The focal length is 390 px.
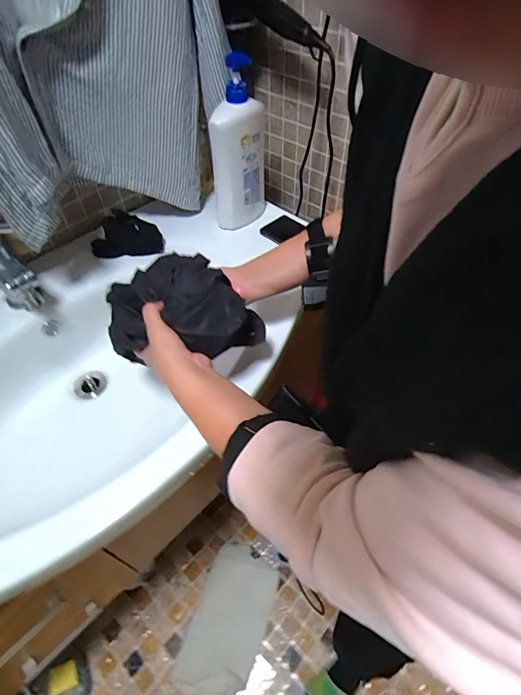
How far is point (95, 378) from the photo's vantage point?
771 mm

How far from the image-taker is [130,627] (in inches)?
45.72

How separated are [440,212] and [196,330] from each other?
1.026ft

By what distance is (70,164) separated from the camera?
68.1cm

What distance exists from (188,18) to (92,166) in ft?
0.95

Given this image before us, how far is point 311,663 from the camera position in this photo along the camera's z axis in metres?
1.09

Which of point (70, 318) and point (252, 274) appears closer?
point (252, 274)

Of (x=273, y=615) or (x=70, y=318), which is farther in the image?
(x=273, y=615)

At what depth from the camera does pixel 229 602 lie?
1174mm

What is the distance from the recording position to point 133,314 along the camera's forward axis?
487mm

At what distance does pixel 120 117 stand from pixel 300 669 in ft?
4.58

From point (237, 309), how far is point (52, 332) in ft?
1.36

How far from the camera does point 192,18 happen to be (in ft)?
2.09

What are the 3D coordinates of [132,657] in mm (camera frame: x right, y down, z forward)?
(-367, 889, 1118)

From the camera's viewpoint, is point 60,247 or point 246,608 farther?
point 246,608

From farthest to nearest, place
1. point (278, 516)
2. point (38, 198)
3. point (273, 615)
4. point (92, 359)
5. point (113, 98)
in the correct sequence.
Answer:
point (273, 615) → point (92, 359) → point (113, 98) → point (38, 198) → point (278, 516)

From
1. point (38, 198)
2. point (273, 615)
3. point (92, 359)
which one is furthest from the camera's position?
point (273, 615)

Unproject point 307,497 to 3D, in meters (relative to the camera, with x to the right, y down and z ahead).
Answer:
(0.033, 0.105, 0.274)

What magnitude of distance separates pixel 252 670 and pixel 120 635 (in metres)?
0.40

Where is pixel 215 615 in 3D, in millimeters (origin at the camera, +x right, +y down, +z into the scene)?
(-134, 793, 1156)

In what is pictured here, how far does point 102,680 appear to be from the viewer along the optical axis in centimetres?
108.8

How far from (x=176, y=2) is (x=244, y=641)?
1475mm

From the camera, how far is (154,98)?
27.08 inches
